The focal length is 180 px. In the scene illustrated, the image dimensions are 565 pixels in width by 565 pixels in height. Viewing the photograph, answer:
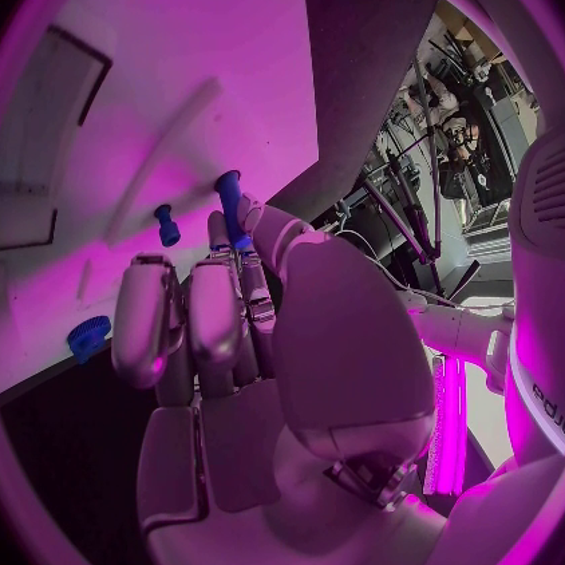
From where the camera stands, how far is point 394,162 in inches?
20.40

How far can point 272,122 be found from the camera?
105 millimetres

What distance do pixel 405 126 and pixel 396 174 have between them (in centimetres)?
233.5

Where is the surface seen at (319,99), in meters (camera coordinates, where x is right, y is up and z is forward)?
(0.027, 0.113, 0.109)

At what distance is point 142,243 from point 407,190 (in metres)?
0.742

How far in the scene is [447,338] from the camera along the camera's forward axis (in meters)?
0.298

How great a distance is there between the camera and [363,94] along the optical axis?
0.125 m

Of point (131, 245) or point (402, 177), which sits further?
point (402, 177)

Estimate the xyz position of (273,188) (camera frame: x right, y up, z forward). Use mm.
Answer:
(-11, 88, 198)

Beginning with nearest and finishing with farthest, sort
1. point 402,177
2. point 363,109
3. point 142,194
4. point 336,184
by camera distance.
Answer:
point 142,194, point 363,109, point 336,184, point 402,177

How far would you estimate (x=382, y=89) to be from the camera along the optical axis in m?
0.126

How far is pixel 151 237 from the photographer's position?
11.8cm

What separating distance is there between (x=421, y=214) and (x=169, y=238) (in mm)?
689

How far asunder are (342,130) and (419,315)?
0.388 meters

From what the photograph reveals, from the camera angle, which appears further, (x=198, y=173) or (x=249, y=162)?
(x=249, y=162)

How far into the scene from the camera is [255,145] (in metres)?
0.114

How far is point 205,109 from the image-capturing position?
67 millimetres
